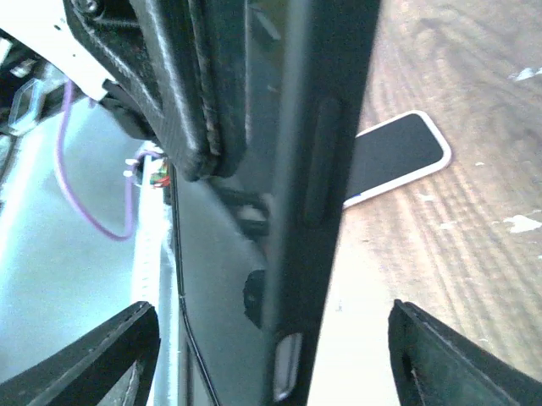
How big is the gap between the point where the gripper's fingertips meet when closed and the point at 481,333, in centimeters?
23.5

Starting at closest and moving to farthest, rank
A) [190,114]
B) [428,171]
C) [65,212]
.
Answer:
[190,114] < [428,171] < [65,212]

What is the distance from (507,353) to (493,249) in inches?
3.13

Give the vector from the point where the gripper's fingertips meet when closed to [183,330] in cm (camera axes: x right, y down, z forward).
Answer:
(-9.7, 10.7, 27.1)

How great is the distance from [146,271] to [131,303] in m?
0.043

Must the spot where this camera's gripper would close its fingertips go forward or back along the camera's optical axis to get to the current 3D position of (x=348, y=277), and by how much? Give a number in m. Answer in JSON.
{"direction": "forward", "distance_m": 0.220}

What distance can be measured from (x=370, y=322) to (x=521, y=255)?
5.24 inches

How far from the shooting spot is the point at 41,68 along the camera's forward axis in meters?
0.962

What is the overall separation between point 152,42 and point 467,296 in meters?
0.295

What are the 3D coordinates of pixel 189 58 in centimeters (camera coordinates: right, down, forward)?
(-1.5, -2.7, 6.1)

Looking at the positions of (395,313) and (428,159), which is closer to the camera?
(395,313)

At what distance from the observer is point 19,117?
80.0 centimetres

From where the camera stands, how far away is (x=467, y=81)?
13.92 inches

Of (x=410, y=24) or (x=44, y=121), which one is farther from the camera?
(x=44, y=121)

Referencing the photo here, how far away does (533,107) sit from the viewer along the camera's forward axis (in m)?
0.311

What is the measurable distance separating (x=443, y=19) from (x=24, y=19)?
1.535 feet

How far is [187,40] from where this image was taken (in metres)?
0.060

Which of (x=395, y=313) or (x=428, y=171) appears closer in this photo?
(x=395, y=313)

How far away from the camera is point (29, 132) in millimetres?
793

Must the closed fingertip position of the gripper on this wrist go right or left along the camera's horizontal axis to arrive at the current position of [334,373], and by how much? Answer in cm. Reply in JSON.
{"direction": "right", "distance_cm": 5.5}

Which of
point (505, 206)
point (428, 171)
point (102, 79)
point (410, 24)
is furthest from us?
point (410, 24)

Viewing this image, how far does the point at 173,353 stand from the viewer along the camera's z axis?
1.168 ft

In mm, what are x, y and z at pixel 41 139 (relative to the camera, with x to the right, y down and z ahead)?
(-519, -143, 743)

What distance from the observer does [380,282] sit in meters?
0.301

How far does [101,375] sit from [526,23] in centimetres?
48.3

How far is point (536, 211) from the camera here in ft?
0.894

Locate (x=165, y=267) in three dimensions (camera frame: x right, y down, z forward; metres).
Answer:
(-0.130, 0.081, 0.414)
